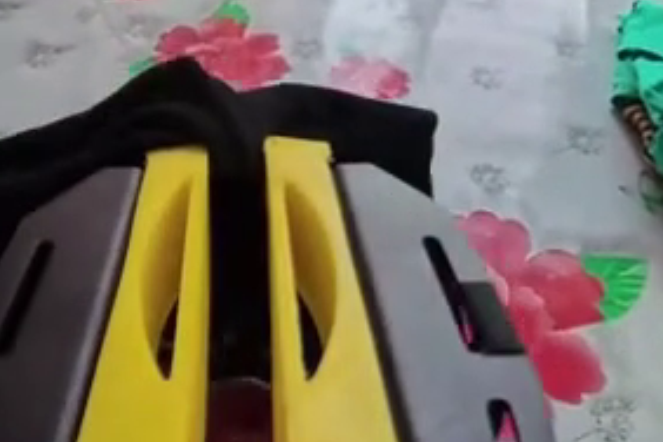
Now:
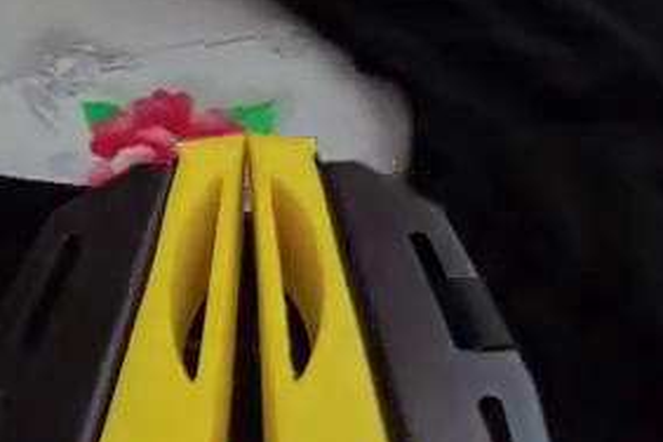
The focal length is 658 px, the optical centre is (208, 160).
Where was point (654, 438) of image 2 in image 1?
out of view
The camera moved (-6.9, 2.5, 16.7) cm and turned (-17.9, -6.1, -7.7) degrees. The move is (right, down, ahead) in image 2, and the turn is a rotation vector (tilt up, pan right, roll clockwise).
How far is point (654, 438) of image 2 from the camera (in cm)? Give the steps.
Same point in image 1: out of view, so can't triangulate
Estimated depth: about 22.2 cm
